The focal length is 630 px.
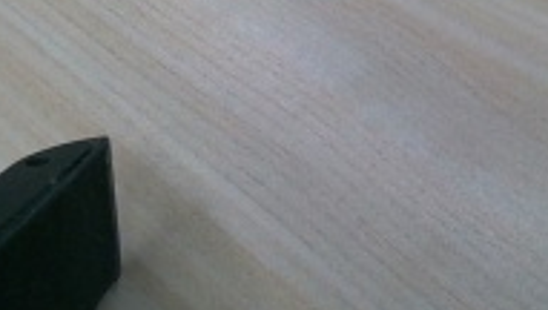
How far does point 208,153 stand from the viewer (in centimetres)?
11.0

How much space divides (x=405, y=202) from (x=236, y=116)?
0.034m

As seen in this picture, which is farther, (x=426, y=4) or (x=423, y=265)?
(x=426, y=4)

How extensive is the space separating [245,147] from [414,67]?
1.36 inches

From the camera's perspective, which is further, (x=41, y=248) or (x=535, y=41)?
(x=535, y=41)

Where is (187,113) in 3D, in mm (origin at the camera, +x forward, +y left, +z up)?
(114, 15, 8)

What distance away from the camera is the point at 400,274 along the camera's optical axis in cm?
9.9

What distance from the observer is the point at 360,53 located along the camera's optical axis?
11.6cm

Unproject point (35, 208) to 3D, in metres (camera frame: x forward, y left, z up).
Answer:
(0.065, 0.023, -0.005)

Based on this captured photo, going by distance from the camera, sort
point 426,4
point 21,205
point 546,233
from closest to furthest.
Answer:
point 21,205 < point 546,233 < point 426,4

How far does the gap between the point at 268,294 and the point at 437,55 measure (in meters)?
0.053

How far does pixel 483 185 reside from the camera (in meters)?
0.103

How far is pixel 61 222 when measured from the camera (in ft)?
0.230

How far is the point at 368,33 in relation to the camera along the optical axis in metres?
0.118

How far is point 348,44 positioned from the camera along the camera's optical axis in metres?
0.117

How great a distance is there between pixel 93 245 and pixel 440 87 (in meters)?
0.066

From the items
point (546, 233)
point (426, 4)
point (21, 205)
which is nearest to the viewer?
point (21, 205)

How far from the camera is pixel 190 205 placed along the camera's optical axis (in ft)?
0.351

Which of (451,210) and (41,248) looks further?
(451,210)

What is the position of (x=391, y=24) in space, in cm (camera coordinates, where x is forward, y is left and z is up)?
(11.8, -2.3, 2.5)

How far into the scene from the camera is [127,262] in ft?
0.343
